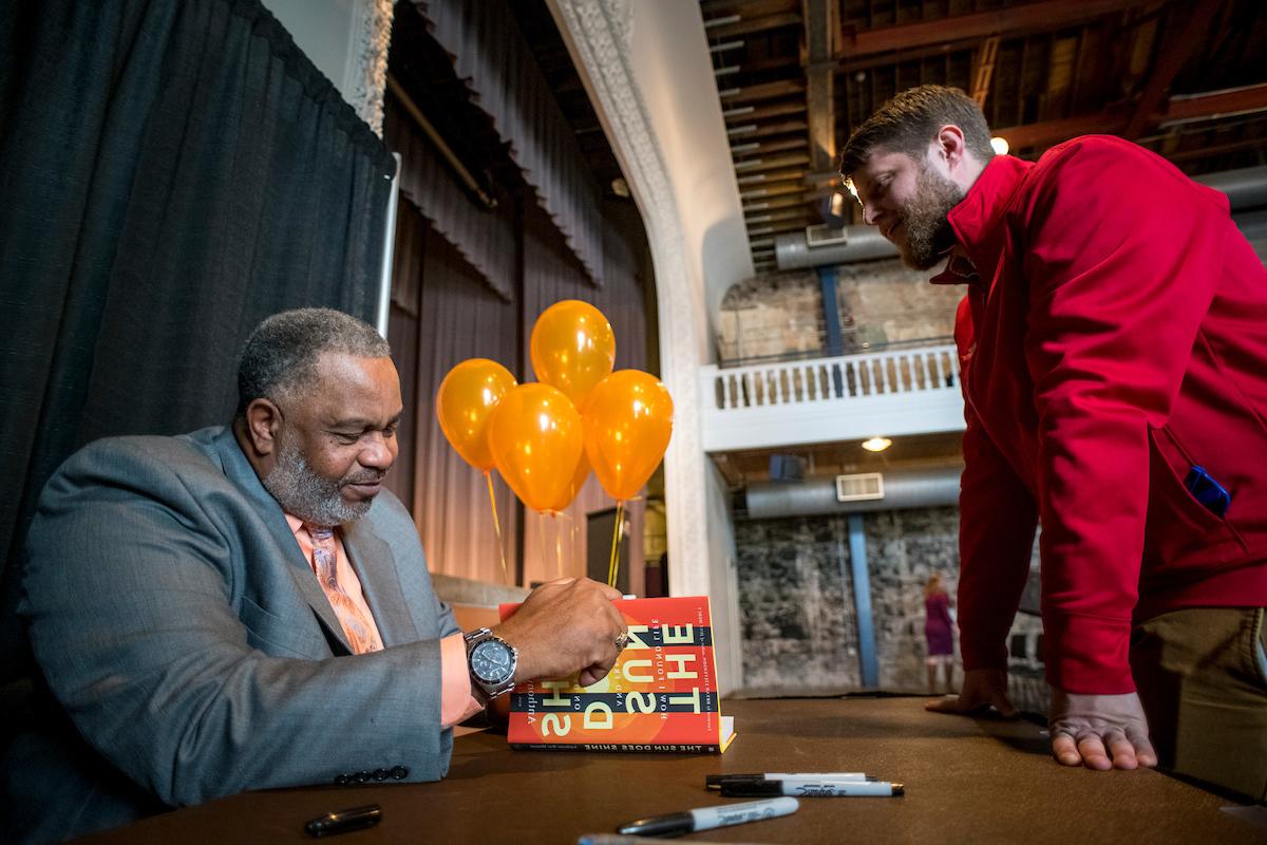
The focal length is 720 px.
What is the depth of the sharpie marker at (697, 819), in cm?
54.4
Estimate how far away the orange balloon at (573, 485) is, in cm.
324.0
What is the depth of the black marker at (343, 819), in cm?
54.7
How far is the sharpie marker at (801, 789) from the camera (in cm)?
63.4
